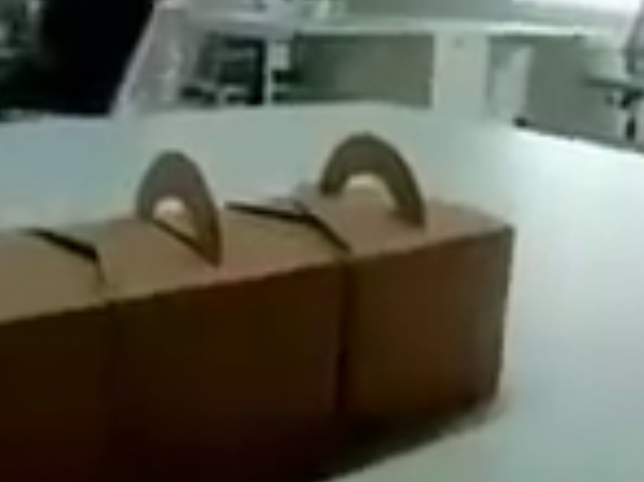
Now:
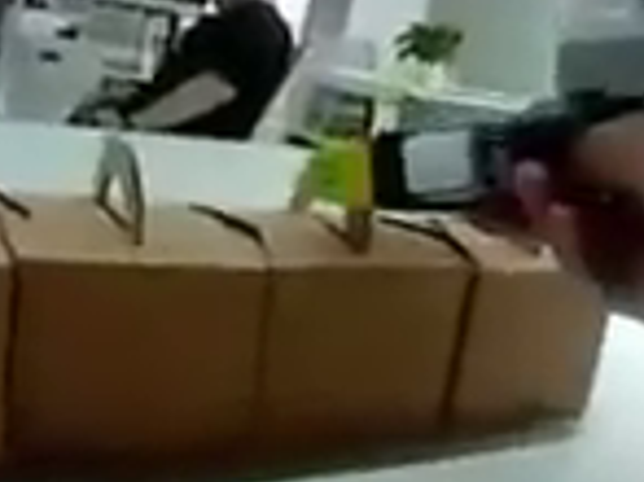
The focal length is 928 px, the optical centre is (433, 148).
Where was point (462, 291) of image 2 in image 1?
[337, 285]
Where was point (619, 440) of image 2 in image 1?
[552, 410]
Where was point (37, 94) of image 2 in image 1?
out of view
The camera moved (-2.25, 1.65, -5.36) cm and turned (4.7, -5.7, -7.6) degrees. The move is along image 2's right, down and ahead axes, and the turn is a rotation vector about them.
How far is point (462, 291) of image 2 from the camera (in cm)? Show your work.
In image 1: (337, 285)
Lens distortion: small
With the camera's turn undone = (337, 285) rotated by (-4.7, 5.7, 7.6) degrees = (406, 355)
Disparity in y = 355 - 291 = 64 px
Pixels from centre = 355 - 148 = 207 px
Depth = (focal length * move down - pixels from centre * move ahead) / disparity = (928 * 1.65 - 207 * (-5.36)) / 64 = (1531.2 - (-1109.52)) / 64 = 2640.72 / 64 = 41.3 cm
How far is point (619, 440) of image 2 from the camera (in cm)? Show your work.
In image 1: (552, 410)
Lens distortion: too large to triangulate
Depth by eye ≈ 44.5 cm
